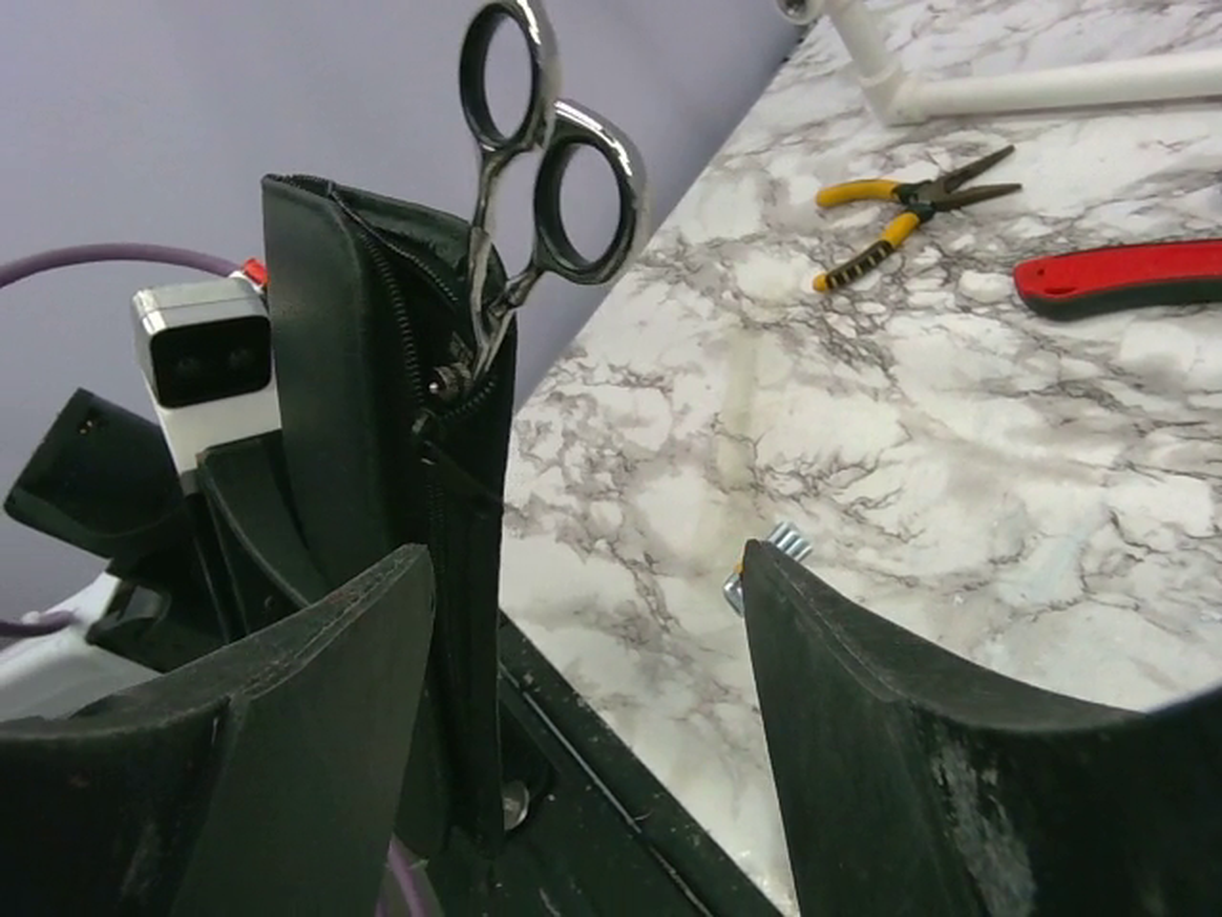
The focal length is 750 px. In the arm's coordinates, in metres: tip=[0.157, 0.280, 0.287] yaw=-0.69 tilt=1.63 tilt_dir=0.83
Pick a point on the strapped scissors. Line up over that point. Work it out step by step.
Strapped scissors: pixel (569, 123)
Spot straight below the gripper: (1004, 879)
Gap right in the picture ≈ 0.042 m (measured in the arm's xy plane; from this camera angle, the point appears left of the landing spot)
Gap up in the picture ≈ 0.041 m
Picture right, in the arm's axes = (cos(yaw), sin(yaw)) = (cos(-0.69), sin(-0.69)) = (0.771, -0.637)
Picture up, in the arm's axes = (-sin(yaw), cos(yaw)) = (0.637, 0.771)
Move = gap right · picture right + gap up · picture up = 0.042 · (0.771, -0.637) + 0.041 · (0.637, 0.771) = (0.058, 0.005) m
New position = tip + move = (0.157, 0.280) + (0.058, 0.005) = (0.215, 0.285) m
Length of the move = √(0.058² + 0.005²) = 0.058 m
Lined up already (within 0.02 m)? 0.058 ≥ 0.02, so no
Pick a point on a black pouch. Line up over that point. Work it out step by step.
Black pouch: pixel (392, 467)
Spot straight below the gripper: (1004, 879)
Gap right in the picture ≈ -0.041 m
Gap up in the picture ≈ 0.034 m
Picture right, in the arm's axes = (cos(yaw), sin(yaw)) = (cos(-0.69), sin(-0.69)) = (0.771, -0.637)
Picture up, in the arm's axes = (-sin(yaw), cos(yaw)) = (0.637, 0.771)
Move = gap right · picture right + gap up · picture up = -0.041 · (0.771, -0.637) + 0.034 · (0.637, 0.771) = (-0.010, 0.052) m
New position = tip + move = (0.157, 0.280) + (-0.010, 0.052) = (0.147, 0.332) m
Length of the move = √((-0.010)² + 0.052²) = 0.053 m
Lined up already (within 0.02 m)? 0.053 ≥ 0.02, so no
